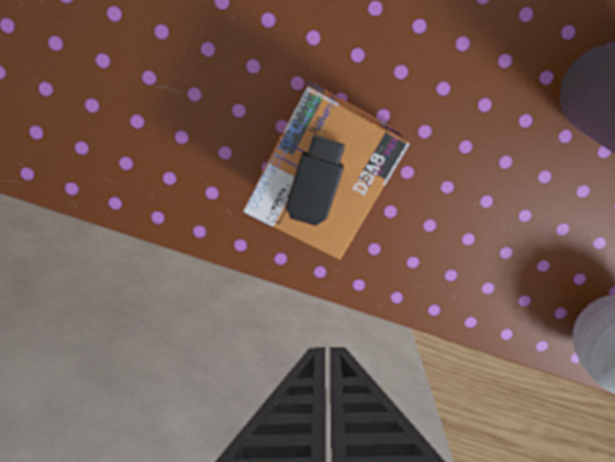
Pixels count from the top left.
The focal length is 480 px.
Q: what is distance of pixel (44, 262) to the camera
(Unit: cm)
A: 80.6
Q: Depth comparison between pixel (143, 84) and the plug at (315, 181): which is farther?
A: pixel (143, 84)
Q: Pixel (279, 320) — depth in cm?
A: 89.1
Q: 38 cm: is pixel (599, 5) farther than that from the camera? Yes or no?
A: no
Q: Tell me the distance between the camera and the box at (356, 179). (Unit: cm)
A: 26.7
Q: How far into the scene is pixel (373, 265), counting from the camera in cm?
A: 34.5
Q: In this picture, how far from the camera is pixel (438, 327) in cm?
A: 36.2
